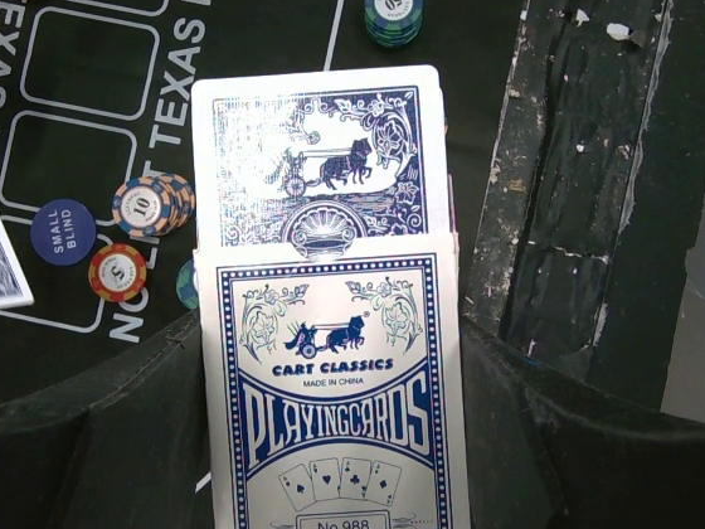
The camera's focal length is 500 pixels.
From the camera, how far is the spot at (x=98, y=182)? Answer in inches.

14

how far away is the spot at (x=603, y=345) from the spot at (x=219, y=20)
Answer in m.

0.37

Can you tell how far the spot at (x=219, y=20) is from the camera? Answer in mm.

355

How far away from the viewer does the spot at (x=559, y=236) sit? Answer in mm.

363

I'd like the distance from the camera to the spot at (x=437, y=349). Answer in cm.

12

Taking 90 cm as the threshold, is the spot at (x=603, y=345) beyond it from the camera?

No.

